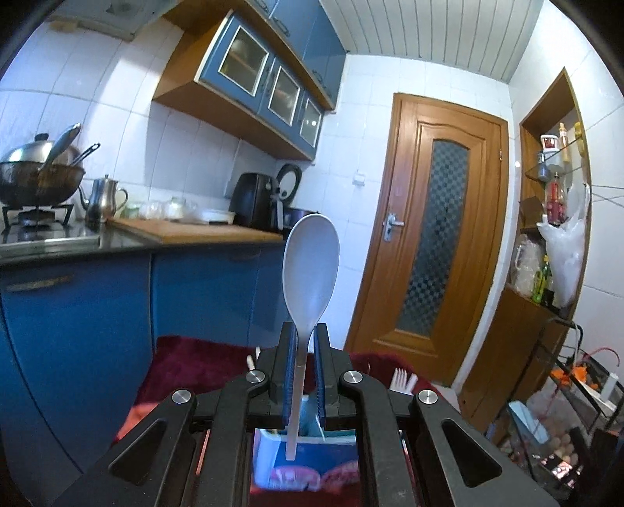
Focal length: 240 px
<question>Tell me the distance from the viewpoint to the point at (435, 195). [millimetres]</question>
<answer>Roughly 1304 mm.</answer>
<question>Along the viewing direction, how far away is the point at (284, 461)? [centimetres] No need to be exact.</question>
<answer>Its depth is about 18 cm.</answer>
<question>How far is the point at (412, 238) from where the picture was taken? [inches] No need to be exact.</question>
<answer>Roughly 54 in from the viewpoint.</answer>
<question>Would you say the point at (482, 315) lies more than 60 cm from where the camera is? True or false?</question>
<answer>True</answer>
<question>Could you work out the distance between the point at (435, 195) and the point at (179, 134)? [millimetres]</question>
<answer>My estimate is 1469 mm.</answer>
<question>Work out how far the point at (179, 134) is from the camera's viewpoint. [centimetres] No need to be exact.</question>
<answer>It's roughly 88 cm from the lens.</answer>
